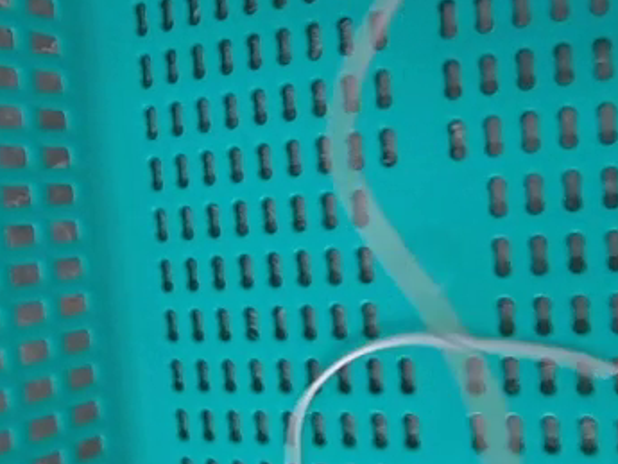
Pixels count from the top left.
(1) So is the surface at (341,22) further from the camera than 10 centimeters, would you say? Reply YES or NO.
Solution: YES
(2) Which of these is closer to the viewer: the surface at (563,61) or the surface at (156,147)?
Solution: Going with the surface at (563,61).
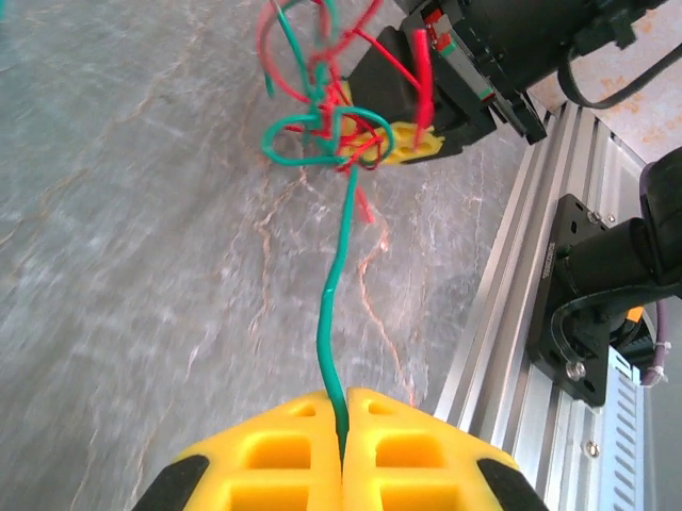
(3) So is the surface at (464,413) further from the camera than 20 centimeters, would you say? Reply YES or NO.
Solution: YES
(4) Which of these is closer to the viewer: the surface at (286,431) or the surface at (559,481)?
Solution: Going with the surface at (286,431).
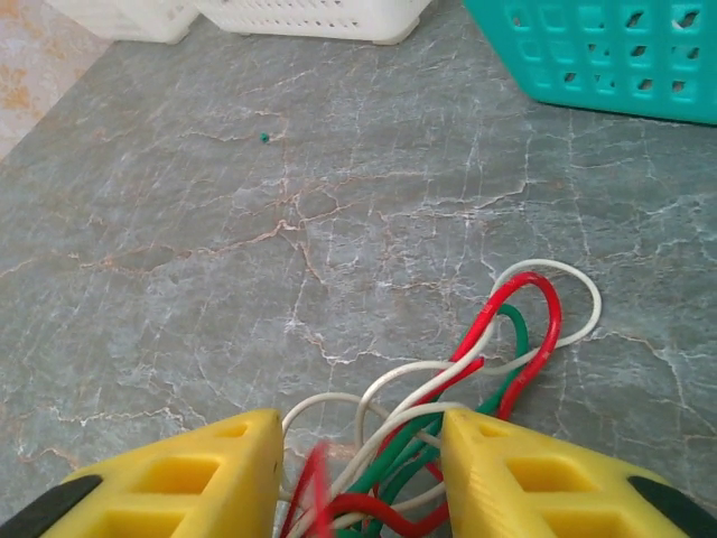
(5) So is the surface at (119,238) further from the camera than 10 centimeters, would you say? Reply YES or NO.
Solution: YES
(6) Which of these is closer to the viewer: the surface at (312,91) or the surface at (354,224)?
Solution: Going with the surface at (354,224).
